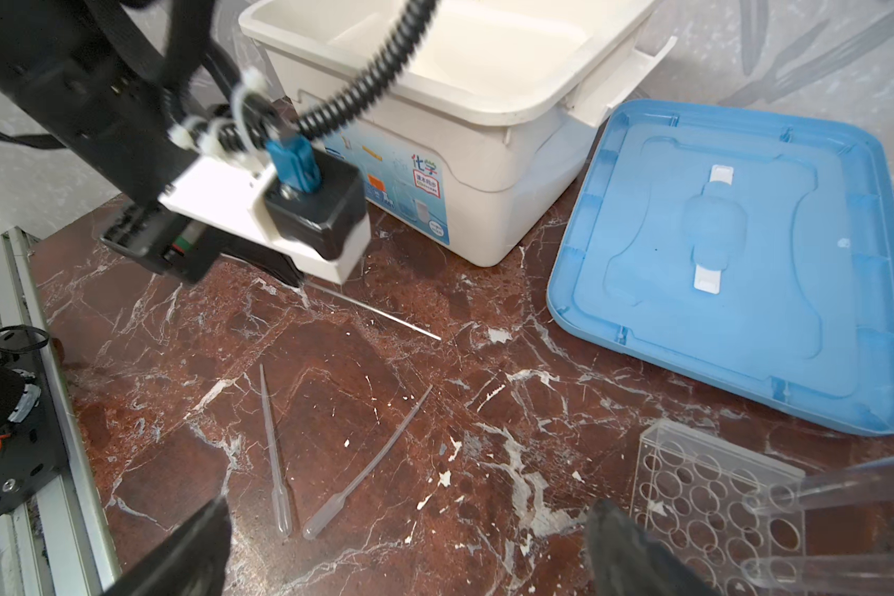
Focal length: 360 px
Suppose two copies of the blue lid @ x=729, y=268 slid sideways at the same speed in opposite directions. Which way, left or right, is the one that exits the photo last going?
left

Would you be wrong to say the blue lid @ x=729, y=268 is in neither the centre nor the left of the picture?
no

